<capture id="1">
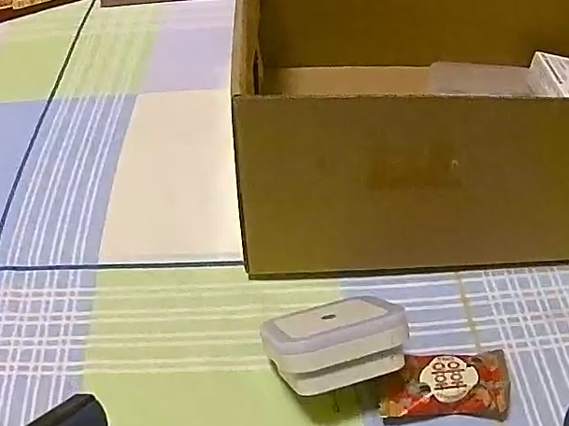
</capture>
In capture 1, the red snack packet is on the right.
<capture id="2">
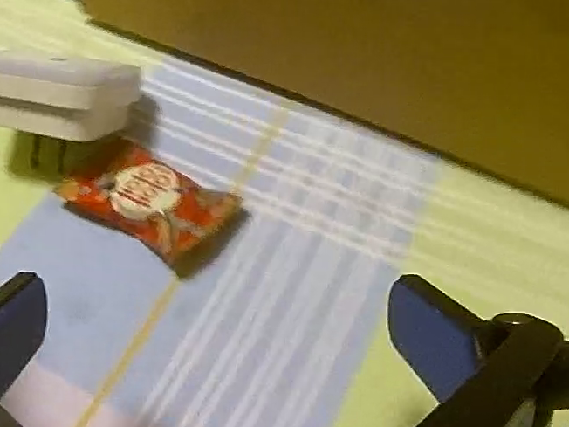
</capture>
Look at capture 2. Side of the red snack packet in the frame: left.
